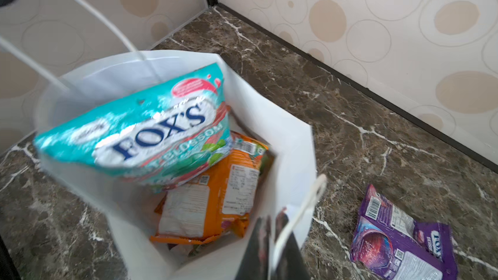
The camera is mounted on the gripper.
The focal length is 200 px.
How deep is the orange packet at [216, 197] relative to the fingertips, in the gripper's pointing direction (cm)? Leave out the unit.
7.1
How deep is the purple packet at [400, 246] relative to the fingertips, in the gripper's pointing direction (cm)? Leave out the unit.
13.5
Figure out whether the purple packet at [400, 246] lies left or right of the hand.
right
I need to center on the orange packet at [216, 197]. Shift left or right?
left
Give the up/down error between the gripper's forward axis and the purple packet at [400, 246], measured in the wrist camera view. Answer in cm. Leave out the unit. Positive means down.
23.7
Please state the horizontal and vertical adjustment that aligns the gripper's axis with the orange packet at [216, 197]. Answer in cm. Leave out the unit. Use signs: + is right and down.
(-5.3, 6.3)
